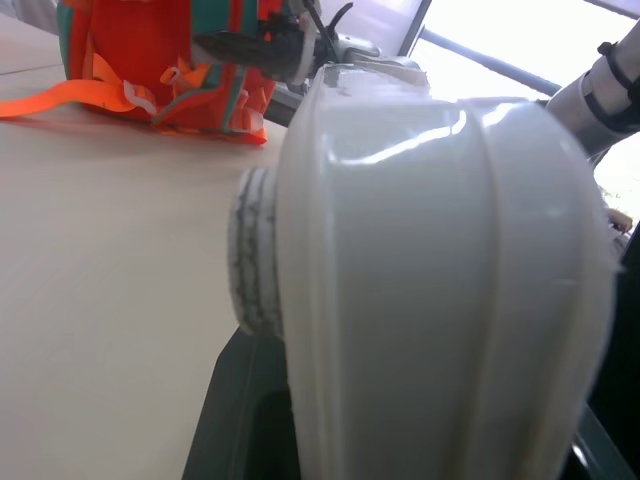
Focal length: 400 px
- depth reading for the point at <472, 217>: 52 mm
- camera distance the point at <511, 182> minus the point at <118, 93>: -311 mm
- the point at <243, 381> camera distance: 61 mm
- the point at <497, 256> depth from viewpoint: 52 mm
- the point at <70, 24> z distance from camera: 360 mm
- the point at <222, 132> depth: 445 mm
